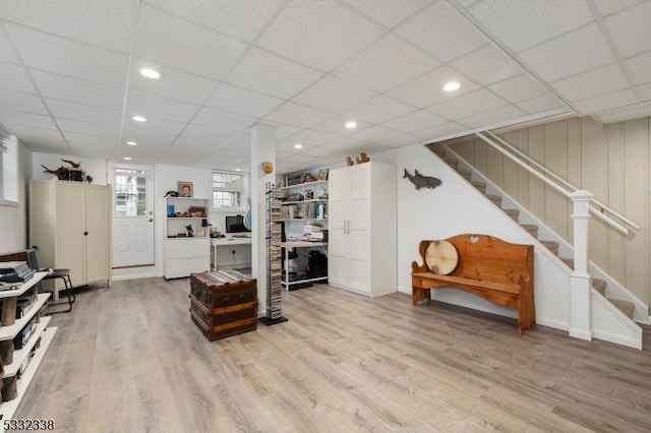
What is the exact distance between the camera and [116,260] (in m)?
6.09

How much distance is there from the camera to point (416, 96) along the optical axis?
2.92 metres

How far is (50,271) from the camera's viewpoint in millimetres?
3492

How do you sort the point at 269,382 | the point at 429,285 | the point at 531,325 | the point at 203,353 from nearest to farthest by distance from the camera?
1. the point at 269,382
2. the point at 203,353
3. the point at 531,325
4. the point at 429,285

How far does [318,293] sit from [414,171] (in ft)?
8.41

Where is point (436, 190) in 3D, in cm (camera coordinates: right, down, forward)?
(172, -40, 458)

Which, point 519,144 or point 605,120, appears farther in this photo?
point 519,144

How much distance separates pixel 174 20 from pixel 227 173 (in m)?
5.83

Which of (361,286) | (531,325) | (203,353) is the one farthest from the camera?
(361,286)

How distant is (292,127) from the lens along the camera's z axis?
392cm

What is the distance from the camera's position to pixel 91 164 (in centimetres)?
577

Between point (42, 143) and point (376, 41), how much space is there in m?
5.49

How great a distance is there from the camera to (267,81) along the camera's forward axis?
2.61 m

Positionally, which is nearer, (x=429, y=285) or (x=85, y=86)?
(x=85, y=86)

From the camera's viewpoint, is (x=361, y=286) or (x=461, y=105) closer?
(x=461, y=105)

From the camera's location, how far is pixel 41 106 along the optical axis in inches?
122

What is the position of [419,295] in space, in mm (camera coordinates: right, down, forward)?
(1384, 1159, 4363)

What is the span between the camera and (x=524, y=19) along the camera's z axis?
5.67 feet

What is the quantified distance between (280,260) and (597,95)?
3644 millimetres

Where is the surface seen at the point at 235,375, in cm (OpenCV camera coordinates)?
(-73, 130, 242)

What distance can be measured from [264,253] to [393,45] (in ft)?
8.59

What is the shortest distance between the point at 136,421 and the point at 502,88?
387cm

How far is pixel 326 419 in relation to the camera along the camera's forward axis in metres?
1.88
